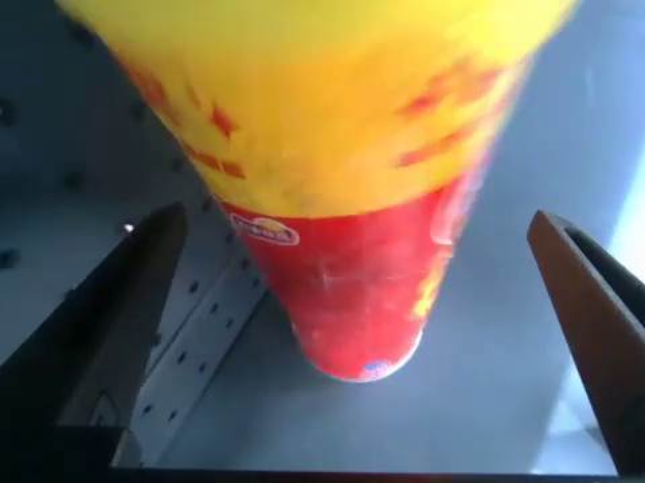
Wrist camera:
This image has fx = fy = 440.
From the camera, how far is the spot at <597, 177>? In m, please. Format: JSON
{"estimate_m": 0.266}
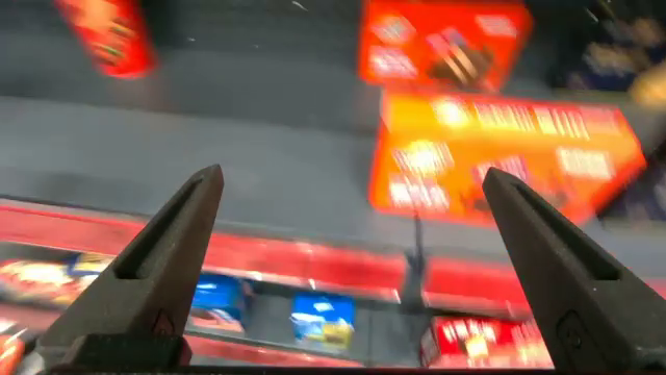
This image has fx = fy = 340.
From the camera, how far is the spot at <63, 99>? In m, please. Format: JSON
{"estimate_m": 0.404}
